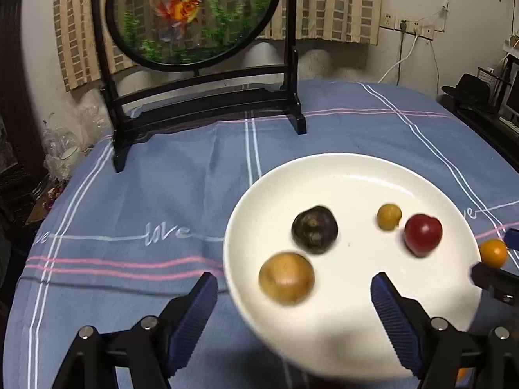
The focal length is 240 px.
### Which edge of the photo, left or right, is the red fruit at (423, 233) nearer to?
right

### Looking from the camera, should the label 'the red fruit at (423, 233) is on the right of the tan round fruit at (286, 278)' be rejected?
no

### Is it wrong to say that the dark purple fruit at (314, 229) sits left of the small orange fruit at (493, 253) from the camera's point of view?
no

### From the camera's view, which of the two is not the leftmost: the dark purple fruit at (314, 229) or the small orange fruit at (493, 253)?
the small orange fruit

